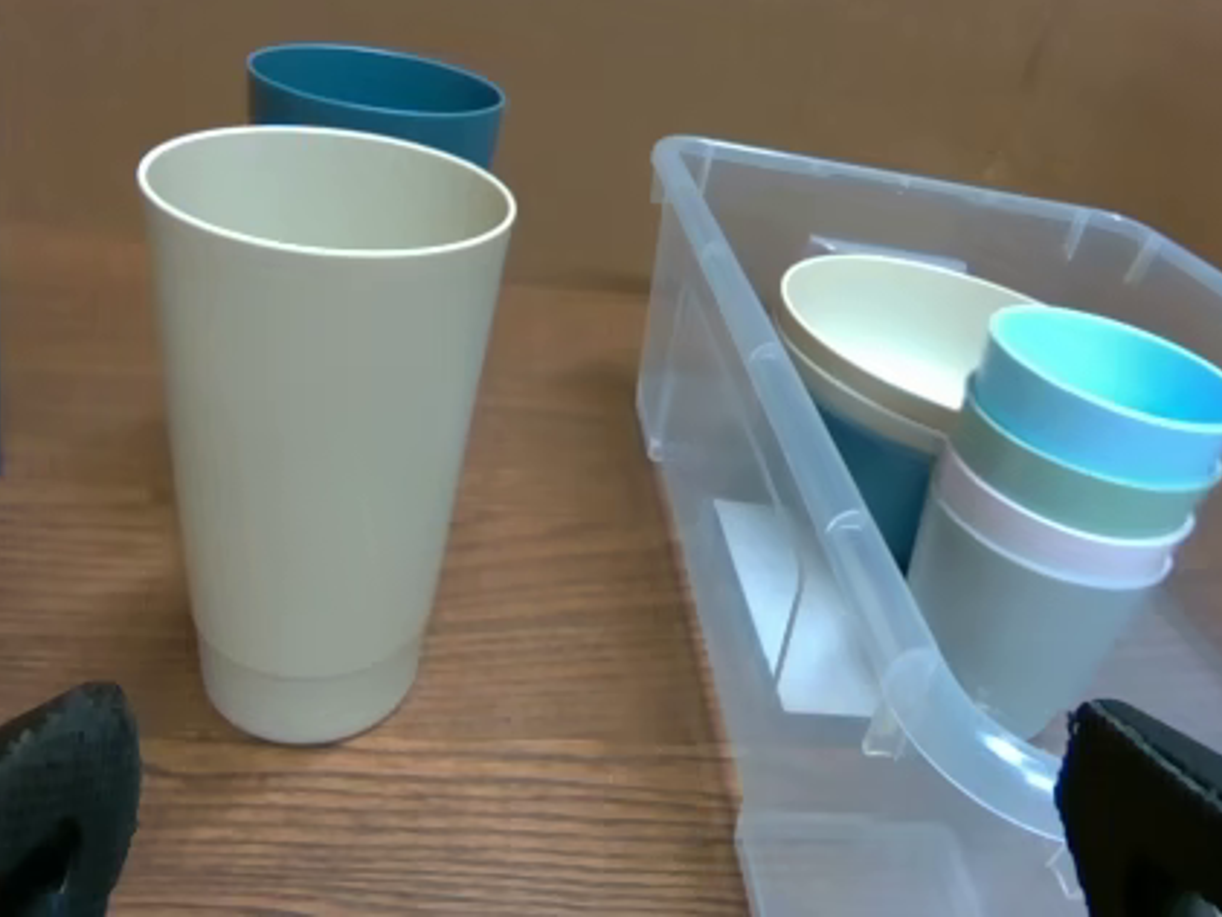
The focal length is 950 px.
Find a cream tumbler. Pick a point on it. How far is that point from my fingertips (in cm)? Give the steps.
Where the fingertips would meet: at (597, 732), depth ≈ 9.5 cm
Cream tumbler: at (323, 509), depth ≈ 23.4 cm
Forward = object depth - fingertip depth = 23.4 - 9.5 = 13.9 cm
Right of the fingertips ≈ -7.0 cm
Down from the fingertips ≈ -0.6 cm
Total distance = √(forward² + right² + down²) = √(13.9² + (-7.0)² + (-0.6)²) = 15.6 cm
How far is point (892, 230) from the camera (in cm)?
49.3
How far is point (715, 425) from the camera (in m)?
0.34
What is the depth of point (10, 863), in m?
0.07
